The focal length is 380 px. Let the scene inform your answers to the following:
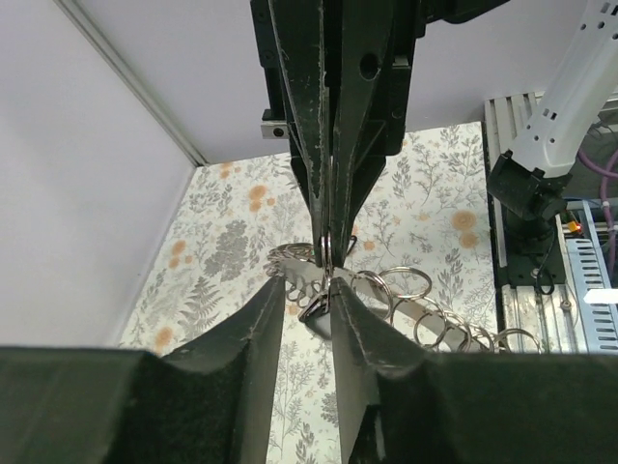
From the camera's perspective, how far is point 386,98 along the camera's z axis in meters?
0.18

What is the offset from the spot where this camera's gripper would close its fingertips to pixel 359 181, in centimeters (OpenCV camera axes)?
(2.8, -4.6, 3.8)

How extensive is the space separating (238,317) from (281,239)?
2.158 feet

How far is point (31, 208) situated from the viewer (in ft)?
2.14

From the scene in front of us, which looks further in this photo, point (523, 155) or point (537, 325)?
point (537, 325)

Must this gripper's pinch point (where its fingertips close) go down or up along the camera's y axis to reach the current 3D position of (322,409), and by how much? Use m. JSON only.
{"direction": "down", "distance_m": 0.230}

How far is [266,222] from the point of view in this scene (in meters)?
0.80

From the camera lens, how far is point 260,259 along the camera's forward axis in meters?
0.75

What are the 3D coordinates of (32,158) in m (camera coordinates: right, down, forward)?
(-0.495, -0.140, 0.657)

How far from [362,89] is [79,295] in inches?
30.09

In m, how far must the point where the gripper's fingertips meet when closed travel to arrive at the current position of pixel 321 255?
0.01

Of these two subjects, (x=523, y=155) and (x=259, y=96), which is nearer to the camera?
(x=523, y=155)

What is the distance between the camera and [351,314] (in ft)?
0.34

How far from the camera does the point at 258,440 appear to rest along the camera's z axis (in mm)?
85

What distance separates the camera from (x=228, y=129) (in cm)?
94.6

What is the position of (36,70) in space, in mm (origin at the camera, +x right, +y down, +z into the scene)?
(-499, -303, 672)

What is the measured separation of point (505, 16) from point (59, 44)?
0.82 m

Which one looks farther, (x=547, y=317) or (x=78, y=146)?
(x=78, y=146)

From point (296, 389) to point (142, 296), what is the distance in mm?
437

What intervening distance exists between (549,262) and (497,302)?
91 millimetres

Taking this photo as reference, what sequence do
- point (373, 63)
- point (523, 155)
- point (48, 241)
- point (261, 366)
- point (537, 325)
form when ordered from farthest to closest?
point (48, 241), point (537, 325), point (523, 155), point (373, 63), point (261, 366)

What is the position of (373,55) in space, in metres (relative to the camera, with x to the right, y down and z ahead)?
(0.024, -0.070, 0.144)

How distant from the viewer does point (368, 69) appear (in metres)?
0.15

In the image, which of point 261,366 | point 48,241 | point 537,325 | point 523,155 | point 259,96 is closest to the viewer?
point 261,366

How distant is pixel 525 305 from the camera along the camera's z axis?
20.33 inches

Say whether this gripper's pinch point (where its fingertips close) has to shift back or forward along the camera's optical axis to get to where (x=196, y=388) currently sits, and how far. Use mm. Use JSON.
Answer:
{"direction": "back", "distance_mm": 102}

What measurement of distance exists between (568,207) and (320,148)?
1.898 feet
